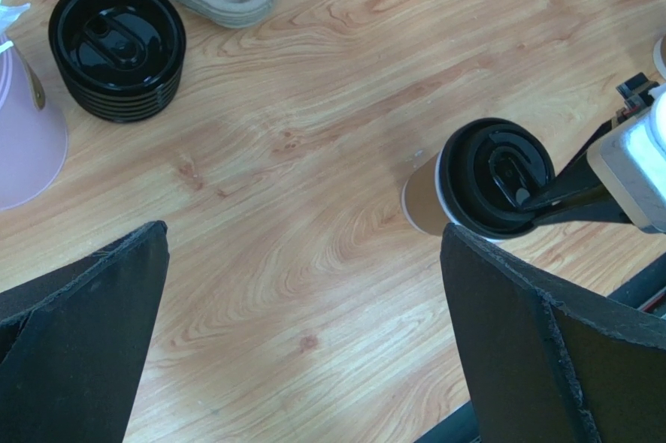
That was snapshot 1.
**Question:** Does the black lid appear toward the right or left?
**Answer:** left

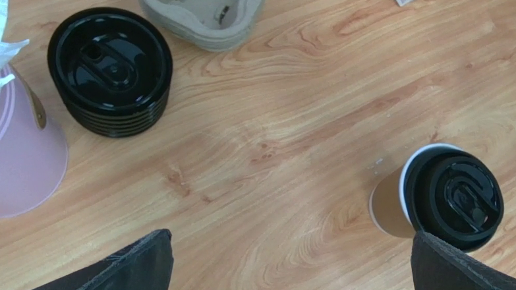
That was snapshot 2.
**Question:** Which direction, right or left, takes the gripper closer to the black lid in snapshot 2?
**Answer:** left

